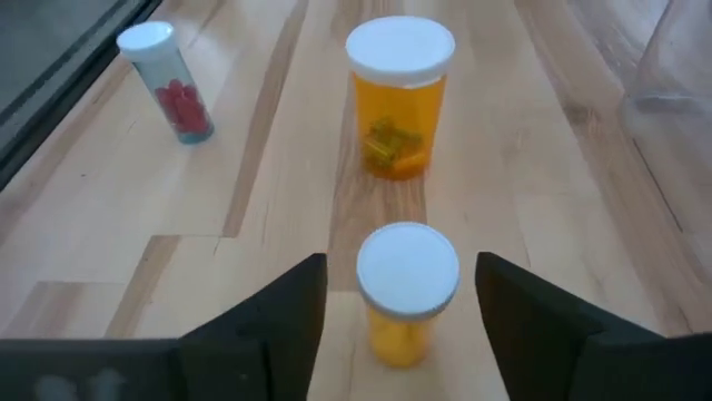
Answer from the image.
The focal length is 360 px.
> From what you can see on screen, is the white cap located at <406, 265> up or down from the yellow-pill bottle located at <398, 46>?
down
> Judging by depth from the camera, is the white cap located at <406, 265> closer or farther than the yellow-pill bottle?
closer
